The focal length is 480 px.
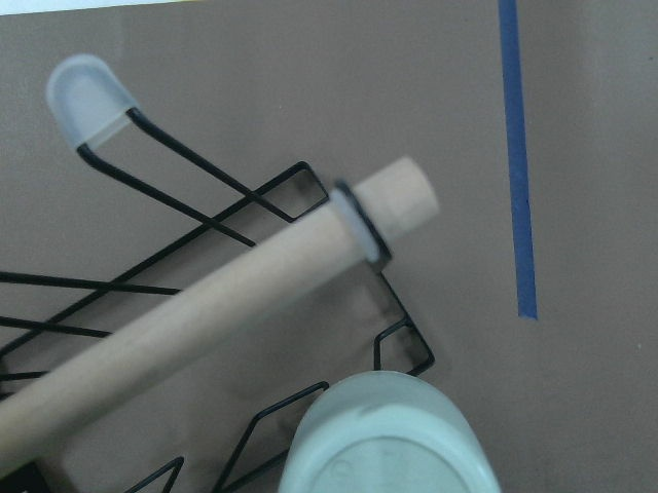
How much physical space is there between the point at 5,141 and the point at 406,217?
28.8 cm

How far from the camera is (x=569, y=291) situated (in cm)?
25.9

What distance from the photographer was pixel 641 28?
10.46 inches

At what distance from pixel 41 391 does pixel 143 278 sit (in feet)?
0.59

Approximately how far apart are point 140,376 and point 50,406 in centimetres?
1.9

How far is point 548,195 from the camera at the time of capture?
263 millimetres

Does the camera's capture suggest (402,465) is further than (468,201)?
No

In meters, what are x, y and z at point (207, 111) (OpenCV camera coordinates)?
(-0.071, -0.081, 0.280)

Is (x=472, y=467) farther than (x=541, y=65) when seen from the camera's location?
No

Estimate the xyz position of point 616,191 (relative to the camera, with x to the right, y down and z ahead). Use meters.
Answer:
(0.157, -0.032, 0.261)

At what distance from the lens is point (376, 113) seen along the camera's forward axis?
0.27 m

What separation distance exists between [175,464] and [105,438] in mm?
43

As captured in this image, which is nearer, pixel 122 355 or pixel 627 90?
pixel 122 355

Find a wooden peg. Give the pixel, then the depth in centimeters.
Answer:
[257,298], 9.9 centimeters

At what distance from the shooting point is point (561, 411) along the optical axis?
254 millimetres

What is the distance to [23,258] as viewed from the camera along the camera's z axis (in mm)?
279

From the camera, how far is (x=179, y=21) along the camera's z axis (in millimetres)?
285

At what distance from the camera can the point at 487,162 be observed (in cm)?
26.6
